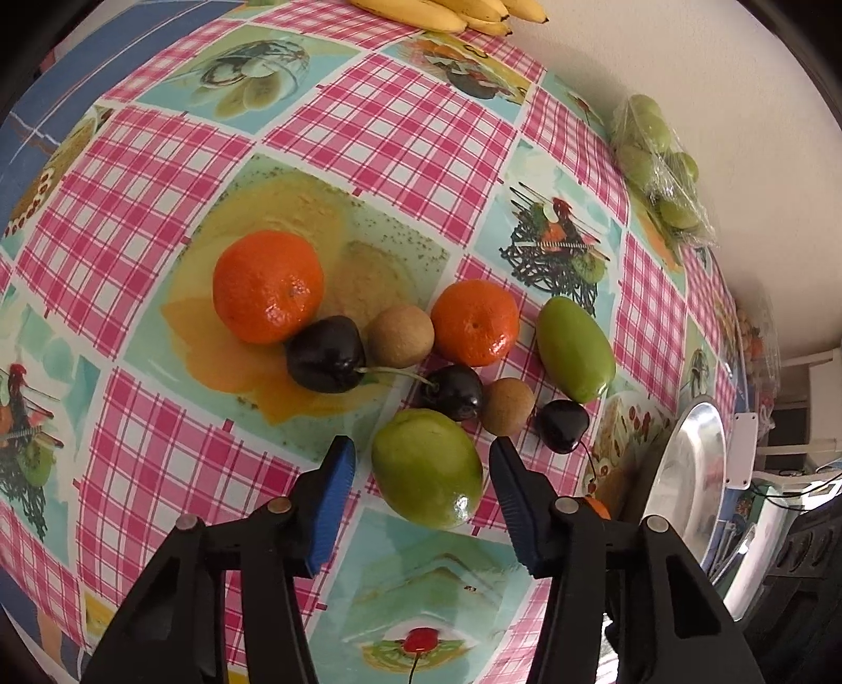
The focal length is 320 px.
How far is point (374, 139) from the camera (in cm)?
14.6
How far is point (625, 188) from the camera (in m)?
0.238
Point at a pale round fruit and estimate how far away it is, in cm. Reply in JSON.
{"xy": [401, 333], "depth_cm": 11.8}
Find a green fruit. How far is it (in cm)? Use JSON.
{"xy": [425, 461], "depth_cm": 10.6}
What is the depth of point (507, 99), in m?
0.191
